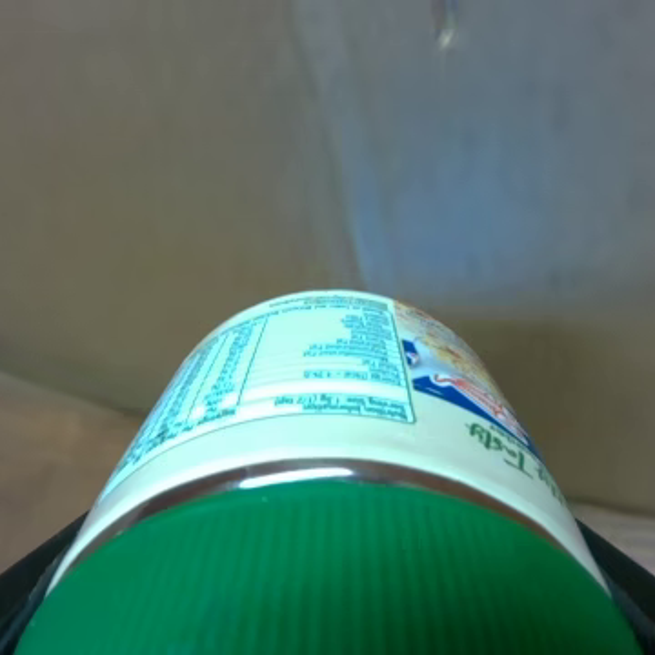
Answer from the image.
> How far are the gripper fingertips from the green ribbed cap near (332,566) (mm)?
It's 41 millimeters.
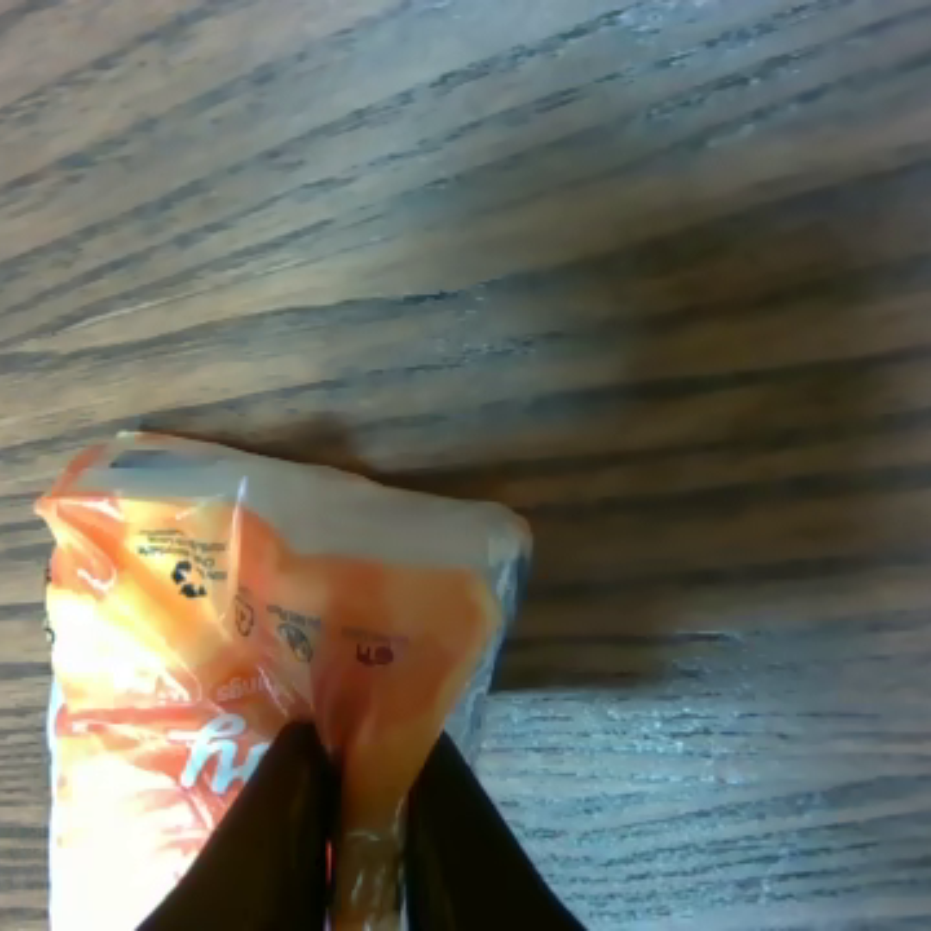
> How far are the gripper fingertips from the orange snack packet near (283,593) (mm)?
It's 24 millimeters.
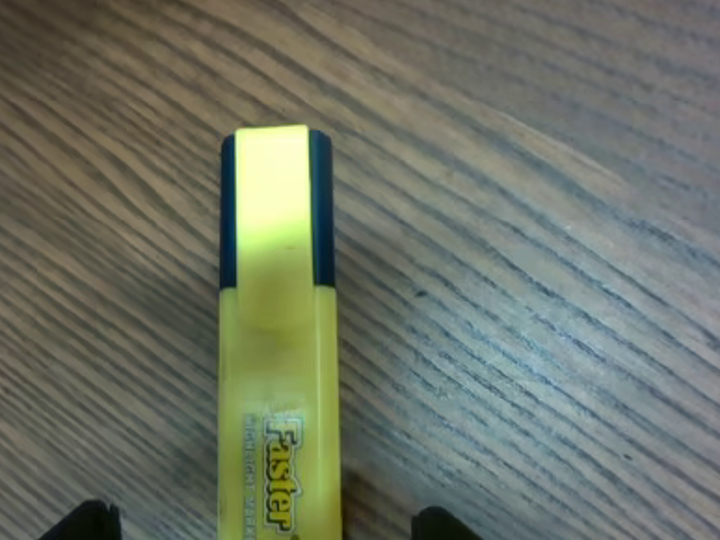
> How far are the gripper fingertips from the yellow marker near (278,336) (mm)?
It's 38 millimeters.
